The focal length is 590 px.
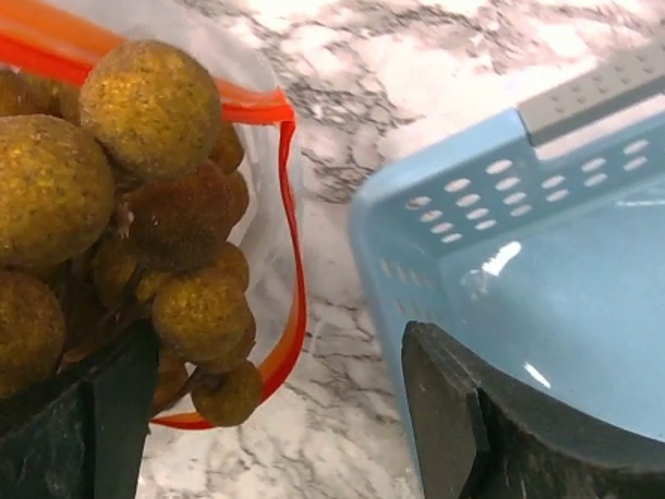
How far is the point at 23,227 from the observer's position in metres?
0.09

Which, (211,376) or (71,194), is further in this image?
(211,376)

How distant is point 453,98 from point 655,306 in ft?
0.42

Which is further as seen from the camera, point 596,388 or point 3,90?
point 596,388

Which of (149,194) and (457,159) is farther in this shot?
(457,159)

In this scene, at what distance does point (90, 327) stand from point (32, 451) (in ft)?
0.17

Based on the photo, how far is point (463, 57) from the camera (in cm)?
28.7

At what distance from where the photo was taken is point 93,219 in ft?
0.31

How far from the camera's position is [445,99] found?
28.7 centimetres

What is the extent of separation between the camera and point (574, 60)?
265 millimetres

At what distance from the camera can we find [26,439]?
7.6 cm

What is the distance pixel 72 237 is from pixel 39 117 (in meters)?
0.02

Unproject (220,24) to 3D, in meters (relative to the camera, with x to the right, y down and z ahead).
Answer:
(-0.067, -0.135, 0.354)

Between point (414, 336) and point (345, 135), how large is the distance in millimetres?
189

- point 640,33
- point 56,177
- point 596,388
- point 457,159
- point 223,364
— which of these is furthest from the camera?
point 640,33

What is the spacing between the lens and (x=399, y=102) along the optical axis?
0.972 ft

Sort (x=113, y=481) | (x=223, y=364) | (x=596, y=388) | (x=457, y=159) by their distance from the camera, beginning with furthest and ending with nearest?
(x=596, y=388), (x=457, y=159), (x=223, y=364), (x=113, y=481)

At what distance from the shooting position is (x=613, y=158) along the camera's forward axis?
0.22 metres

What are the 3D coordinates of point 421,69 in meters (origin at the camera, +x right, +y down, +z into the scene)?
(0.044, -0.089, 0.295)

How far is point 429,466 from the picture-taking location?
12.0cm

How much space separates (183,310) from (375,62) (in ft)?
0.73

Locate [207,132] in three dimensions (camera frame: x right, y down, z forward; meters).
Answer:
(-0.022, -0.020, 0.102)

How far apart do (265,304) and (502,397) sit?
20.7 cm
